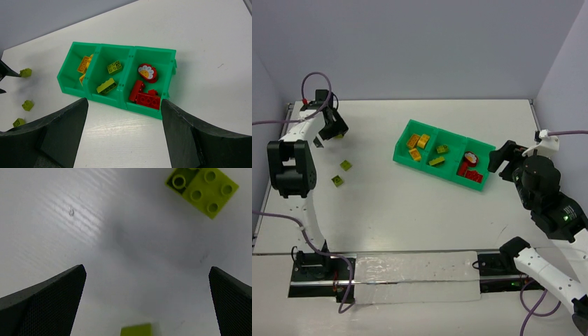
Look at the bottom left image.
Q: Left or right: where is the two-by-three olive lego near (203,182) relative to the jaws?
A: Right
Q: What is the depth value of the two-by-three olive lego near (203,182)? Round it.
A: 6 inches
